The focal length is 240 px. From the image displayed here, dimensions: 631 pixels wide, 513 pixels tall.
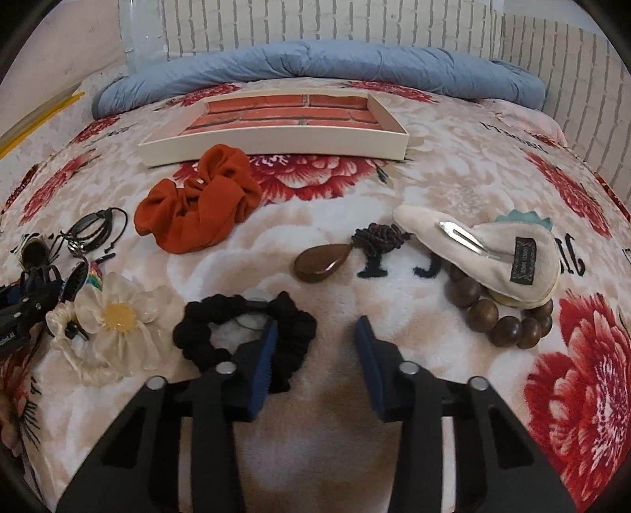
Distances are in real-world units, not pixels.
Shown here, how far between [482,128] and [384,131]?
1.306ft

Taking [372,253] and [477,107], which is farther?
[477,107]

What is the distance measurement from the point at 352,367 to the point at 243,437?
0.06 metres

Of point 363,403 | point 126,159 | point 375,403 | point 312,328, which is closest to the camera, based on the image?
point 375,403

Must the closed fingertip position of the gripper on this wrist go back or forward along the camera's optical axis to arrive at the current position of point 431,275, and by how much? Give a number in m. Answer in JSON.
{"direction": "forward", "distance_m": 0.019}

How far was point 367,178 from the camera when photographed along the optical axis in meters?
0.23

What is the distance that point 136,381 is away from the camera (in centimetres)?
9.0

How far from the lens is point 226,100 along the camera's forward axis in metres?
0.38

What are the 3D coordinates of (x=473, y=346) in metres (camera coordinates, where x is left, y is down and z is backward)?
(-0.090, 0.050, -0.112)

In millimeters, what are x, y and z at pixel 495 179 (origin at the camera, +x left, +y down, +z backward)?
(-230, -102, -238)

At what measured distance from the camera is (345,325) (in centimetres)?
12.4

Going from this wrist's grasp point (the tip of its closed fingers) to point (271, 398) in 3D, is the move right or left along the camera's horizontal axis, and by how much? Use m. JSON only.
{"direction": "left", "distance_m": 0.021}

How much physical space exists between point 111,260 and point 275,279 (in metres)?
0.15

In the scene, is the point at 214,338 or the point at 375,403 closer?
the point at 375,403

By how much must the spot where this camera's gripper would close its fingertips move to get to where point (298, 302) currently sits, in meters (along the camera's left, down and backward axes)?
(0.011, -0.012, -0.006)

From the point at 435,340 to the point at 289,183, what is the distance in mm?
178

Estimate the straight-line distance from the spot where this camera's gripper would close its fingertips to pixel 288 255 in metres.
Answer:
0.05

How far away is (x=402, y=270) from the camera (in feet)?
0.49

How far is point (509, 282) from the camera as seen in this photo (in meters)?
0.11

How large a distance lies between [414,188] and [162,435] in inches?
10.14

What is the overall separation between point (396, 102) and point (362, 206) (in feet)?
1.29

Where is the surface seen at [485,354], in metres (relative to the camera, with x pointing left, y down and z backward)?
(-0.098, 0.056, -0.107)

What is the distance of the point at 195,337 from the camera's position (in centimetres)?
10.4

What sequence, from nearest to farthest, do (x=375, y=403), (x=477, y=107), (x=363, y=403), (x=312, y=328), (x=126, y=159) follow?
(x=375, y=403)
(x=363, y=403)
(x=312, y=328)
(x=126, y=159)
(x=477, y=107)

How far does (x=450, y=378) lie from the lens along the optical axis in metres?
0.10

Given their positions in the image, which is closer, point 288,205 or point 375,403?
point 375,403

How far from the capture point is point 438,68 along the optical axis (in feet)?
1.89
